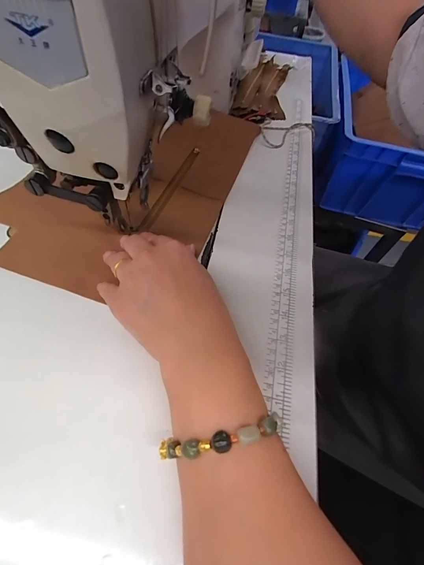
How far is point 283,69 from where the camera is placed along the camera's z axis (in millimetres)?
555

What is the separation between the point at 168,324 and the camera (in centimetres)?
19.0

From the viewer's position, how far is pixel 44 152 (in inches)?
7.76

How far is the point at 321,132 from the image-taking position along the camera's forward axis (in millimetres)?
625

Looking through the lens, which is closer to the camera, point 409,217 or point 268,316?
point 268,316

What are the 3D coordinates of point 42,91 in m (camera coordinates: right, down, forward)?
(-0.092, -0.103, 0.150)

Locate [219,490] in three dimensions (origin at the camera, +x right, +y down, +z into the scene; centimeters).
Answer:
(0.4, 10.5, 14.0)

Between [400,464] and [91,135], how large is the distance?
42.2 cm

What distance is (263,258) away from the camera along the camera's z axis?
30.1 cm

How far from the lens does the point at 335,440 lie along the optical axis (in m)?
0.348

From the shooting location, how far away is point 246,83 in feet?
1.664

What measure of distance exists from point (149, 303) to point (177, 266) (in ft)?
0.112

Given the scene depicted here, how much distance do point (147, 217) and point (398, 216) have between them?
0.677 metres

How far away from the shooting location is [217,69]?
383mm

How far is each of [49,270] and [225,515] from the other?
246 millimetres

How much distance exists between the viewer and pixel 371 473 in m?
0.319

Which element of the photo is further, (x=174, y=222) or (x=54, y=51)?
(x=174, y=222)

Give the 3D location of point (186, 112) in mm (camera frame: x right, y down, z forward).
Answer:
(-20, -135, 220)

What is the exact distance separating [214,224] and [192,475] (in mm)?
239

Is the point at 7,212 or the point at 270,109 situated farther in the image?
the point at 270,109

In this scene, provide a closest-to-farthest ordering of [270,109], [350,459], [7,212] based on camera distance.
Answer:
[7,212] < [350,459] < [270,109]

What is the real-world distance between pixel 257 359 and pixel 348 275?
1.145 ft

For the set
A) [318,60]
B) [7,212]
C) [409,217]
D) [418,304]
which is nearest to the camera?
[418,304]
